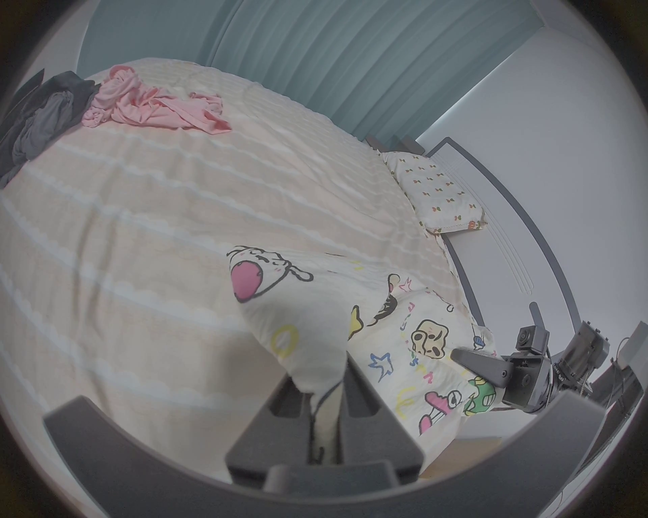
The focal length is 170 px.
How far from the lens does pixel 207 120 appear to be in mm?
255

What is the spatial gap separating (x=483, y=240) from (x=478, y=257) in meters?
0.093

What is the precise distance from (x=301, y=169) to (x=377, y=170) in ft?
1.720

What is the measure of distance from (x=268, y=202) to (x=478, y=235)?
0.990 meters

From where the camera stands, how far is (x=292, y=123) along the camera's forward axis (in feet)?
1.729

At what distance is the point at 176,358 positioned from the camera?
0.108 meters

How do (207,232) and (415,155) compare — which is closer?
(207,232)

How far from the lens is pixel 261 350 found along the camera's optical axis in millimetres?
156

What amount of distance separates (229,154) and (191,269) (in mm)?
239

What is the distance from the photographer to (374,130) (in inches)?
49.12

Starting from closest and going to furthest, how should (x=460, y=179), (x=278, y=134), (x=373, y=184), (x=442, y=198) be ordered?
(x=278, y=134) → (x=373, y=184) → (x=442, y=198) → (x=460, y=179)

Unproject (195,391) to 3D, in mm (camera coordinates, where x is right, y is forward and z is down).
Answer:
(-103, 100, 108)

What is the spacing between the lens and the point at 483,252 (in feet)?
2.199

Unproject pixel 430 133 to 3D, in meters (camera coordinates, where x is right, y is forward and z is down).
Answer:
(0.885, 1.105, -1.034)

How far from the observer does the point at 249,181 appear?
0.863ft

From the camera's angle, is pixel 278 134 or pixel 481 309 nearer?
pixel 278 134

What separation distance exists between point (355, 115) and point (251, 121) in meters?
1.132

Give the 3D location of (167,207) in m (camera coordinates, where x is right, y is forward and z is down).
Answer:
(-0.190, 0.164, -0.062)

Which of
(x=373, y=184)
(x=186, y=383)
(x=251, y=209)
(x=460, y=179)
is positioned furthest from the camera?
(x=460, y=179)

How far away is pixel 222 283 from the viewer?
0.553ft

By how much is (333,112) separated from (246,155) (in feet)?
3.885

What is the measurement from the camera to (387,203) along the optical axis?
574mm

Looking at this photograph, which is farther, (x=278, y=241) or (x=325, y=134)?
(x=325, y=134)
